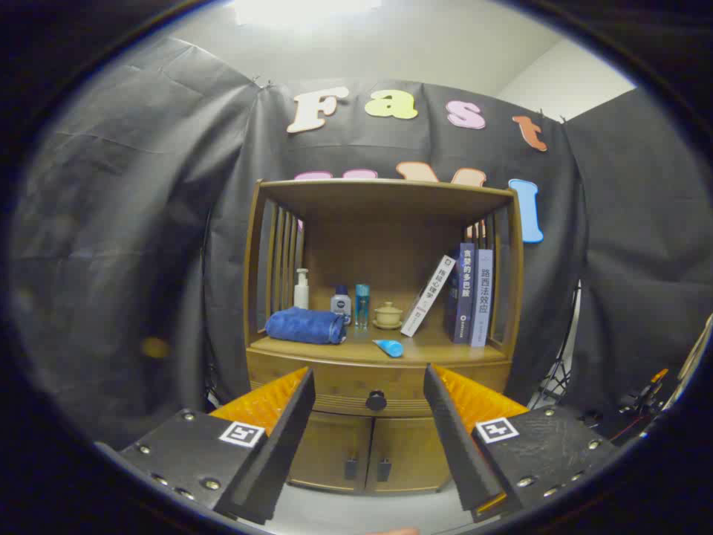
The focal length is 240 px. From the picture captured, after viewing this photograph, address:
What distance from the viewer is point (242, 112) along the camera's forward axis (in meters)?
0.827

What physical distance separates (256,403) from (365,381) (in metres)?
0.364

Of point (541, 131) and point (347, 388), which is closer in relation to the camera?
point (347, 388)

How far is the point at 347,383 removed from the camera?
407mm

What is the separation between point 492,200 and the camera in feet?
1.625

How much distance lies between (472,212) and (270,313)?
0.608m

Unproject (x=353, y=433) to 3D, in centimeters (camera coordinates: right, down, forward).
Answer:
(-1.4, 38.9, 38.8)

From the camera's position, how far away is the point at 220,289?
0.797 metres

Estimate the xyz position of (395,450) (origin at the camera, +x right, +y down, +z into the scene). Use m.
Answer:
(0.076, 0.453, 0.374)

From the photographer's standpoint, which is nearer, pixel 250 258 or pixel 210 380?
pixel 250 258

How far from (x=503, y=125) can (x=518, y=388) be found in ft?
5.001

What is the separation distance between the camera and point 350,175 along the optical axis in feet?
3.001

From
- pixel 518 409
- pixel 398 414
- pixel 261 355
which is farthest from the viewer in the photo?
pixel 261 355

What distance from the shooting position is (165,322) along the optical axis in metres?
0.661

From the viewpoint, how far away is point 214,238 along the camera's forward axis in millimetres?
798

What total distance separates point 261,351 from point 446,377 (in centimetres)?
42.2

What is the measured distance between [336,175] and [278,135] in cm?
38.7

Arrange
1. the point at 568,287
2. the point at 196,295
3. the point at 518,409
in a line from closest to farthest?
the point at 518,409
the point at 196,295
the point at 568,287

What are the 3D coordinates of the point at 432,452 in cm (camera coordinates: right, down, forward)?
(16.2, 47.3, 36.5)

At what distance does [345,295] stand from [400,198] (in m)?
0.368

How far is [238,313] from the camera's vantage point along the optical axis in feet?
2.666

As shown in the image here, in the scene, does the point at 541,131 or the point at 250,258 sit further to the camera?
the point at 541,131

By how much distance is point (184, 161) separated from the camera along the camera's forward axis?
605 millimetres
